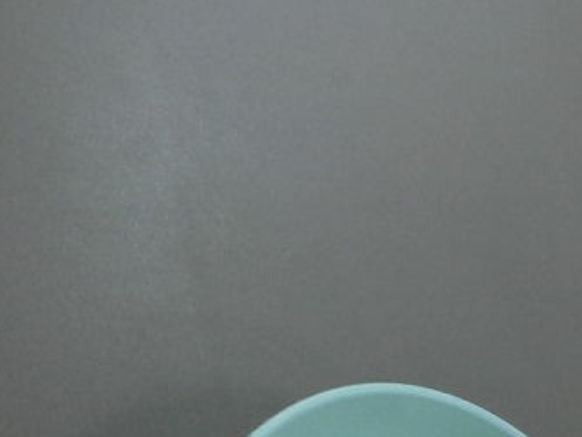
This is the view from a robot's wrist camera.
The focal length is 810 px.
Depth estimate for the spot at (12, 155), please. ~283 mm
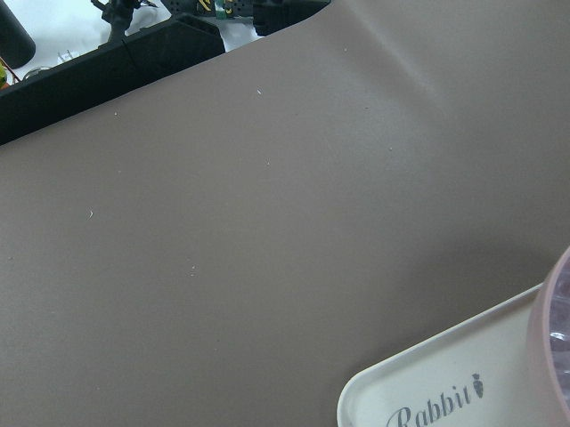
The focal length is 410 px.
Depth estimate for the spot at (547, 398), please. ~232 mm
